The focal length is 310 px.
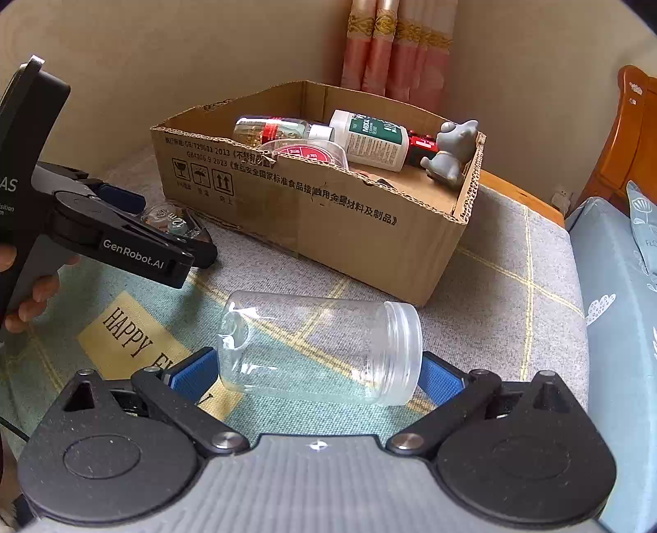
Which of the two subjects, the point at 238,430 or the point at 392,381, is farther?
the point at 238,430

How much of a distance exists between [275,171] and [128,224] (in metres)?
0.09

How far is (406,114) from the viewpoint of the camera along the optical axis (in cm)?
32.8

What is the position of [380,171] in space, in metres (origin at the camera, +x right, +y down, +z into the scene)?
(0.063, -0.114, 0.298)

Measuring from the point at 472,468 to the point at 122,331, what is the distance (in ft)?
0.66

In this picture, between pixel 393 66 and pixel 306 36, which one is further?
pixel 393 66

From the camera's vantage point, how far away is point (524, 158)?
3.344 feet

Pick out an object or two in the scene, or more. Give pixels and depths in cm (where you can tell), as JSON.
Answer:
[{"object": "box", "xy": [328, 222], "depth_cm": 18.6}, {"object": "tape dispenser", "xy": [163, 215], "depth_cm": 23.2}, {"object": "empty clear plastic jar", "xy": [320, 348]}, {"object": "white bottle", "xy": [374, 139], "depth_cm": 27.5}, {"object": "grey cat figurine", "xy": [449, 158], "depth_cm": 27.2}]

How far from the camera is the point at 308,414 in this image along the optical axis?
15.0 cm

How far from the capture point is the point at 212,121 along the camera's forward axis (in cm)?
26.4

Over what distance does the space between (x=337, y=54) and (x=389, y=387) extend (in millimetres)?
804

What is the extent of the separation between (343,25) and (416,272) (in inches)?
29.45

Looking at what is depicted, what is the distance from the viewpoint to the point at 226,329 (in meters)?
0.12

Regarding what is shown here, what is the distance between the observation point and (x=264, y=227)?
21.9 centimetres

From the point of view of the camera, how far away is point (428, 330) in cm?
19.3

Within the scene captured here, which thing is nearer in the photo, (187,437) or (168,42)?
(187,437)

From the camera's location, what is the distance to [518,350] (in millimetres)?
185

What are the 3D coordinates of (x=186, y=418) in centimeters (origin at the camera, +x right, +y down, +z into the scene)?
(-3.2, 3.3, 6.3)
